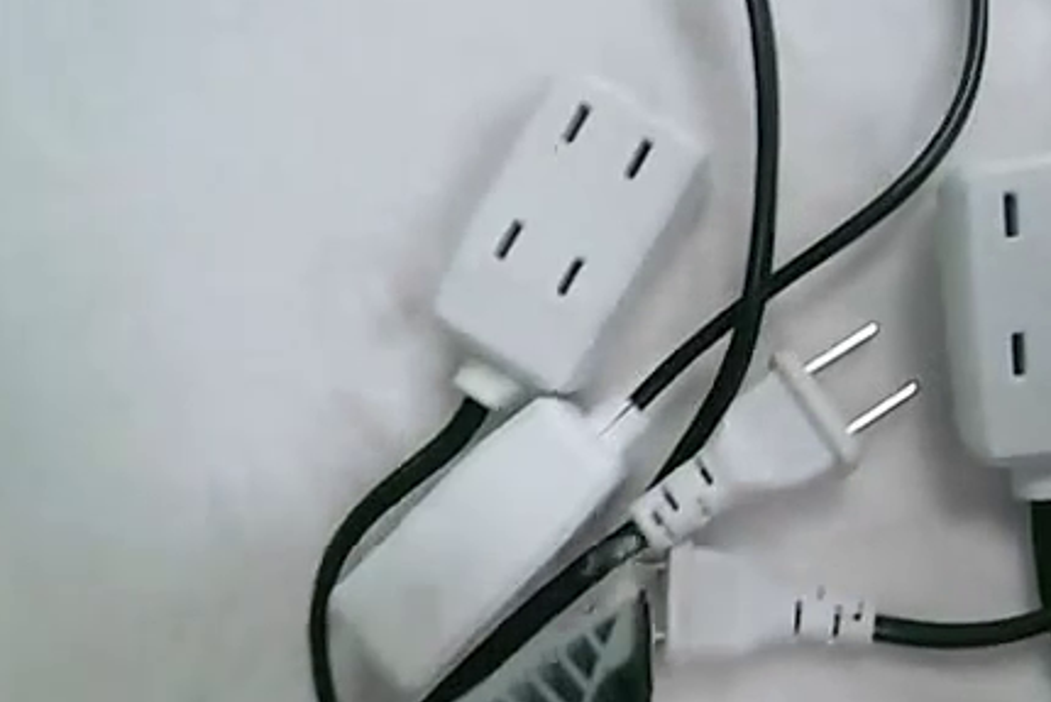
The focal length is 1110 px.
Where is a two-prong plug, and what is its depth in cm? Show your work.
Position in the image: (780, 439)
Endpoints: (734, 407), (811, 481)
Span in pixels = sqrt((811 - 734)^2 + (481 - 407)^2) = 107 px
True span: about 1.8 cm
Distance from the camera = focal length * true span / span in pixels = 1110 * 1.8 / 107 = 18.7 cm
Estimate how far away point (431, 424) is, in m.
0.184
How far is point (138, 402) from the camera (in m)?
0.187
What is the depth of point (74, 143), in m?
0.182
